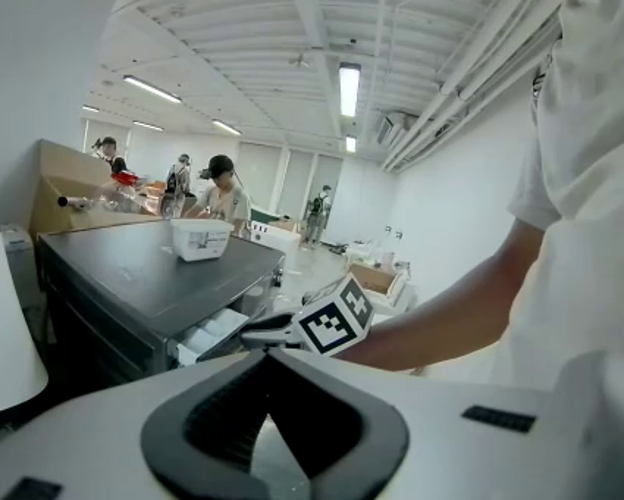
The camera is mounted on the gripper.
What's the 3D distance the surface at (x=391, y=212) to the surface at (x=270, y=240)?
about 2.73 meters

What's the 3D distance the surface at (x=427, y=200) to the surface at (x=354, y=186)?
about 1.97 meters

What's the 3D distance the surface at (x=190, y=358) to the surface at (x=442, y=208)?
about 2.86 meters

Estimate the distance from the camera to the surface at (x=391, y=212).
about 4.74 meters

